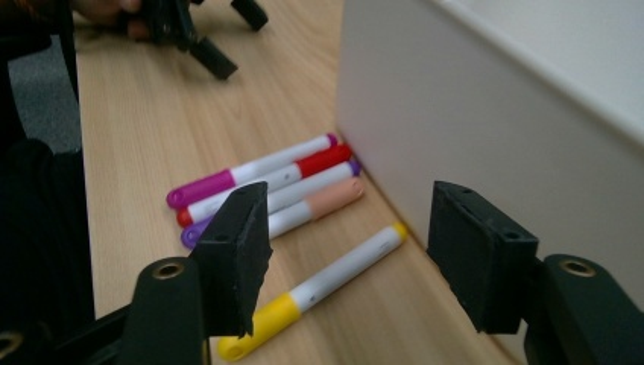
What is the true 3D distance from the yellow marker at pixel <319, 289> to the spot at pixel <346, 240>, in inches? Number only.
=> 1.8
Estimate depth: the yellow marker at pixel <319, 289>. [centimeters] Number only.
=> 19.5
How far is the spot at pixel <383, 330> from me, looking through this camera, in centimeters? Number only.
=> 19.6
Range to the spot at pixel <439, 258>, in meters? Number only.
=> 0.093
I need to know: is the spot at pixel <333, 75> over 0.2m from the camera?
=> Yes
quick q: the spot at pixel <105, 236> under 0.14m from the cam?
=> No
